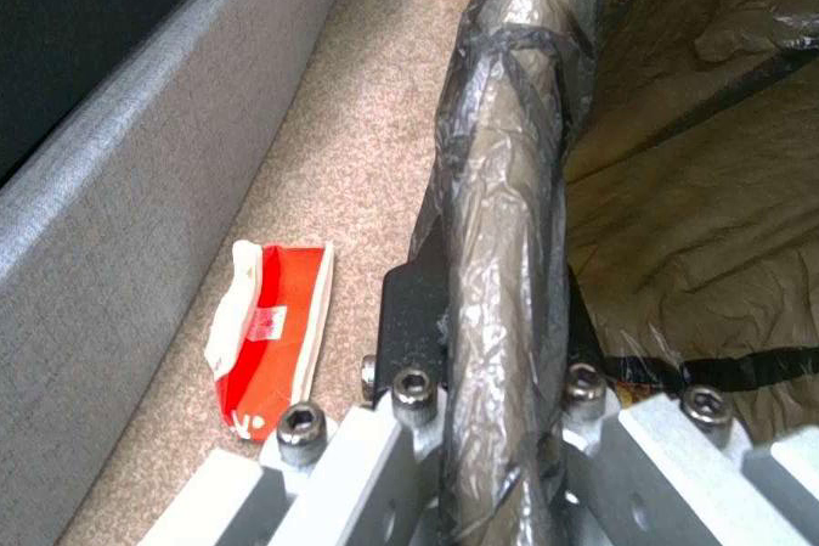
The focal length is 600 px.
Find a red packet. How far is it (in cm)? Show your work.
Pixel: (263, 347)
Edge pixels: (212, 324), (318, 348)
Size in the image = √((318 - 212)² + (348 - 324)²) = 109 px
Physical size ≈ 10.1 cm
Distance from the camera = focal length · physical size / size in the image = 600 · 10.1 / 109 = 55.6 cm
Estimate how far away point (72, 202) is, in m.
0.456
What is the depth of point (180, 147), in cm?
55.5
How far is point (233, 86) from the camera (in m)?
0.618
